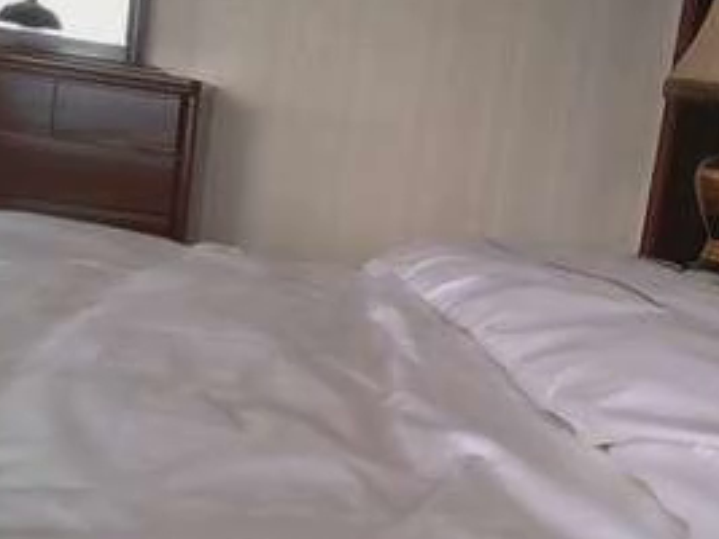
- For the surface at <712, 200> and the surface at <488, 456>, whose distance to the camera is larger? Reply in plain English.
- Probably the surface at <712, 200>.
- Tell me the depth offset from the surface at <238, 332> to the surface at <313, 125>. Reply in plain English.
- The surface at <313, 125> sits 270.1 cm further back.
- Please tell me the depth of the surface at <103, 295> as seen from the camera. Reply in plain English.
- Roughly 109.7 cm from the viewpoint.
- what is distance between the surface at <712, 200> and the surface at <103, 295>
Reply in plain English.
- It comes to 175.4 cm.
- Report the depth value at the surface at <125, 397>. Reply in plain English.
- 76.4 cm or so.
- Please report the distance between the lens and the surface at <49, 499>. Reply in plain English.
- Roughly 59.9 cm from the viewpoint.
